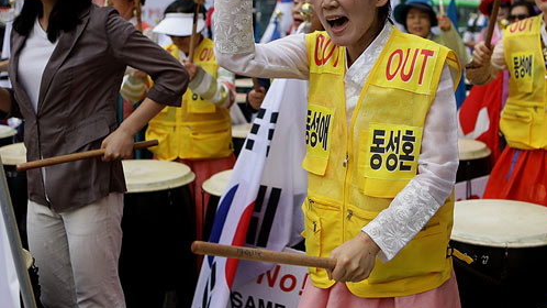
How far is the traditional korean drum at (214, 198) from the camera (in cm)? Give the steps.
Edge pixels: (227, 169), (202, 238)
Actual size: about 38.6 cm
Size in pixels = sqrt((227 - 202)^2 + (238 - 169)^2) = 73 px
Focal length: about 690 px
Depth = focal length * actual size / size in pixels = 690 * 38.6 / 73 = 364.8 cm
